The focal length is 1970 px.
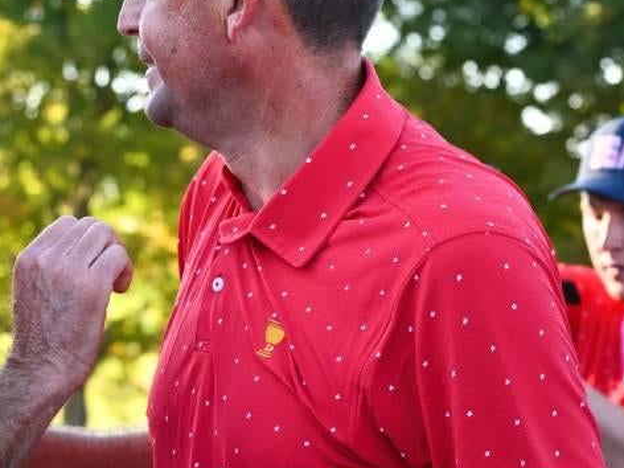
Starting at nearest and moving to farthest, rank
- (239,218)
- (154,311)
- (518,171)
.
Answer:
(239,218), (518,171), (154,311)

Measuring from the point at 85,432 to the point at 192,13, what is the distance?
0.87 m

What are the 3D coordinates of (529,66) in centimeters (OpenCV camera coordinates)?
(248, -191, 2285)

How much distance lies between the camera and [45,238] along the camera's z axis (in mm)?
2836

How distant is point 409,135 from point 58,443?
3.03 ft

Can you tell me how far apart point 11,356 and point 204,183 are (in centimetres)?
82

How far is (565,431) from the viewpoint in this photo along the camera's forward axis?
2.66m

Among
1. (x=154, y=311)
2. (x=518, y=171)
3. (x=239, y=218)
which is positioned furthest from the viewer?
(x=154, y=311)

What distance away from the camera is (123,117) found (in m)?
25.8

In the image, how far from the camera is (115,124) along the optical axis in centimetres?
2560

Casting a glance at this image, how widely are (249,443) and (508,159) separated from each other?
66.8 feet

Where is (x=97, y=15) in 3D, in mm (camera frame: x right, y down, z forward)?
(-2700, -2751, 24680)

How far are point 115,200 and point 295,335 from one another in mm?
24091

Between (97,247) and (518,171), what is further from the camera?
(518,171)

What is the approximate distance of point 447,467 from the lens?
8.77 feet

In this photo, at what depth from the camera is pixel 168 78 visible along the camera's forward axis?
10.2 feet

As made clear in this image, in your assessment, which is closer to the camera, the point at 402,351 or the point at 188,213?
the point at 402,351

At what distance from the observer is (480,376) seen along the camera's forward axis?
263 centimetres

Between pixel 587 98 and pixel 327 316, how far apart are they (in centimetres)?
2025

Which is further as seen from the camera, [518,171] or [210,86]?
[518,171]

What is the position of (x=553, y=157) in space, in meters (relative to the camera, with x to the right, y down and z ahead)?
(2.74, -0.86, 22.72)

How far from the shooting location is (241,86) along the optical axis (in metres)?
3.10

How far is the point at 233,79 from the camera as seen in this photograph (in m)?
3.09
